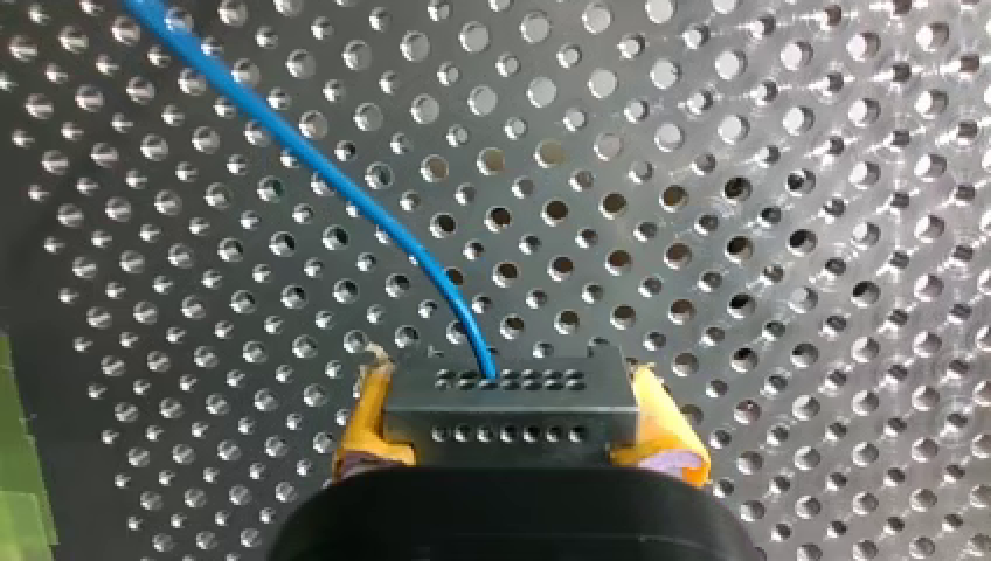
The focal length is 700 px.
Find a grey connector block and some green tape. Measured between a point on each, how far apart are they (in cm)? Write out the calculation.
Grey connector block: pixel (548, 414), depth: about 11.1 cm
Green tape: pixel (29, 536), depth: about 30.7 cm
Offset in the image plane: about 22.9 cm
Depth offset = 30.7 - 11.1 = 19.6 cm
Distance = sqrt(offset in the image plane^2 + depth offset^2) = sqrt(22.9^2 + 19.6^2) = 30.1 cm
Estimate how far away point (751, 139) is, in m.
0.230
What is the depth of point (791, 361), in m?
0.249
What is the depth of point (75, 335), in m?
0.278
